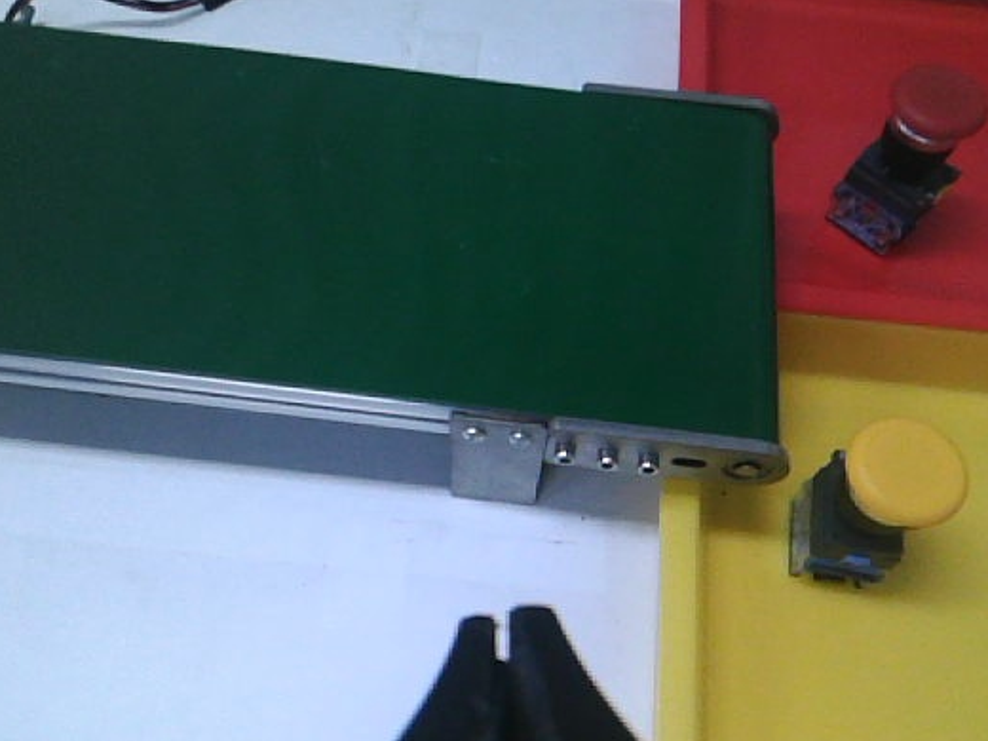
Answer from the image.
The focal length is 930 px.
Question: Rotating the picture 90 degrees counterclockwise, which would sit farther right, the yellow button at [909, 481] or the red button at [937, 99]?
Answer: The yellow button

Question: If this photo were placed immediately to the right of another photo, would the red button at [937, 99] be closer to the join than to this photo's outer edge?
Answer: No

